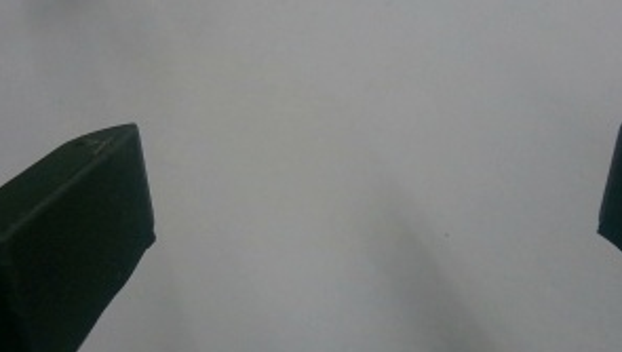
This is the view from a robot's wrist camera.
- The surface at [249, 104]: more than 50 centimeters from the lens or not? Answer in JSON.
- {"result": false}
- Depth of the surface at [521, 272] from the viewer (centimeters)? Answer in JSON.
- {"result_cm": 16.5}
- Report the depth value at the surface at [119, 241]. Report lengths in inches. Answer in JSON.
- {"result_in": 3.2}
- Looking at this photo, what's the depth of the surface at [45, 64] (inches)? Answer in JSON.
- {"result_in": 10.5}
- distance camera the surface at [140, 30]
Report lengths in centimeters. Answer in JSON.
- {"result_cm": 26.7}
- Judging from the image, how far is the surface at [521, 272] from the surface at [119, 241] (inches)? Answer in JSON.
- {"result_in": 5.5}
